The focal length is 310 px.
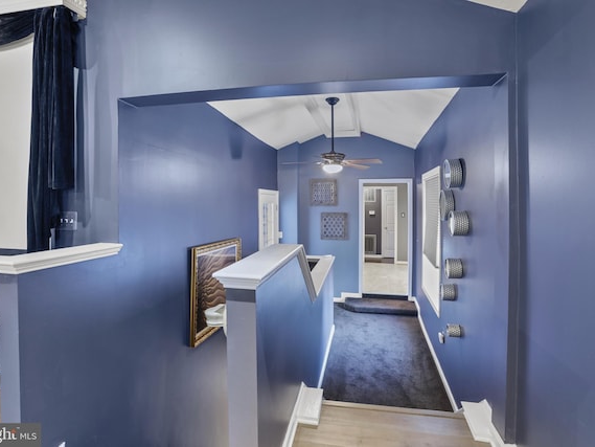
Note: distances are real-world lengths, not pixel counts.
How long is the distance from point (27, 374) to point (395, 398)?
9.96ft

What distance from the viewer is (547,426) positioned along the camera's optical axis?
130cm

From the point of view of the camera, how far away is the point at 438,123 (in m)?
3.41

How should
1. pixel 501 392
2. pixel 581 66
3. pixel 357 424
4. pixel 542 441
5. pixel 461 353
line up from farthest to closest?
pixel 461 353, pixel 357 424, pixel 501 392, pixel 542 441, pixel 581 66

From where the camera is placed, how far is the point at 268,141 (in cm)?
518

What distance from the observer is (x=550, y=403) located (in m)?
1.28

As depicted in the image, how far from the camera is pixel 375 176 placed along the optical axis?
5.76 m

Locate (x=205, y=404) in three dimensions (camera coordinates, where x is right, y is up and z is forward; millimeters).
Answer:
(-870, -1714, 2923)

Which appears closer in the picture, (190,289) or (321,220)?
(190,289)

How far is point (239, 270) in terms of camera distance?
1.37 metres

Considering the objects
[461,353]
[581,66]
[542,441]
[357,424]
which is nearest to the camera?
[581,66]

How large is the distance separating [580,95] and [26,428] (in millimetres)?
2737

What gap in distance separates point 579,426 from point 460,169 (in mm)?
1742

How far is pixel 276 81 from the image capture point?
171cm

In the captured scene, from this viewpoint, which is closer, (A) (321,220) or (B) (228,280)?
(B) (228,280)

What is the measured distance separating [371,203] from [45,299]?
28.6ft

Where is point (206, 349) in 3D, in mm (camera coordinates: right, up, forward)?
(-889, -1229, 3021)

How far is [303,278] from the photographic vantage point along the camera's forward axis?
2382 millimetres

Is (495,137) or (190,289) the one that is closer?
(495,137)

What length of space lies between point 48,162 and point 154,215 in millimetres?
695

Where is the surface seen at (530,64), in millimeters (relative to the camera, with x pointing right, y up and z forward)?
(1085, 739, 1407)

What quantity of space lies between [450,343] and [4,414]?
322 centimetres

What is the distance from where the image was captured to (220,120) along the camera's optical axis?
137 inches
